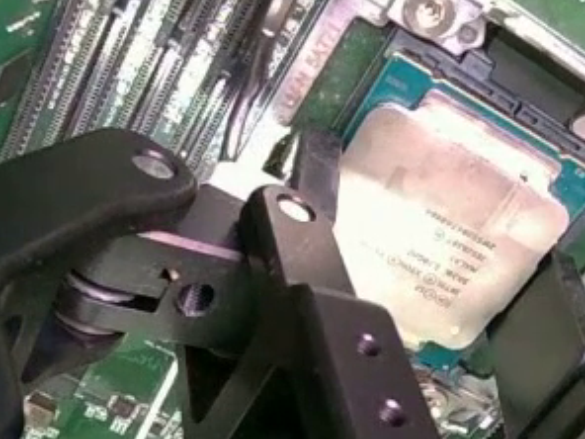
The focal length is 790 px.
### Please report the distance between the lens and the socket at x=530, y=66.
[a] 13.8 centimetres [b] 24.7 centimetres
a

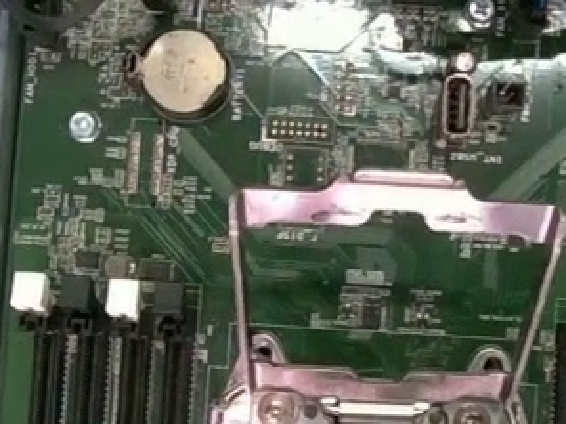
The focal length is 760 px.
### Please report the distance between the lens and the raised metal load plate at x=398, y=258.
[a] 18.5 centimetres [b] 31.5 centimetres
a

